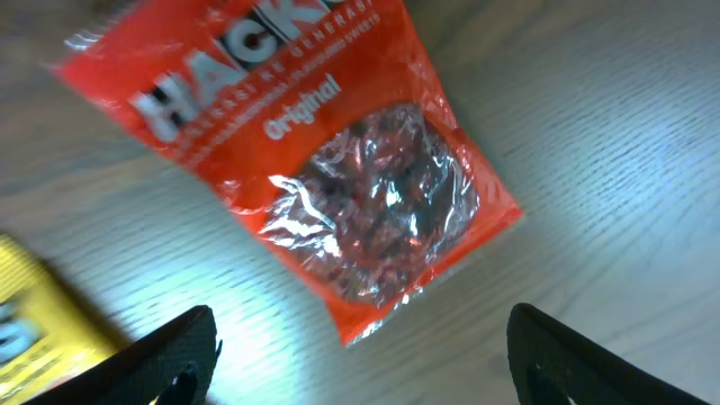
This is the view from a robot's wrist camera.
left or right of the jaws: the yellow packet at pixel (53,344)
left
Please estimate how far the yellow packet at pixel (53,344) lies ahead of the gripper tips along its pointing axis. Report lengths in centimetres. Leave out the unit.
3.6
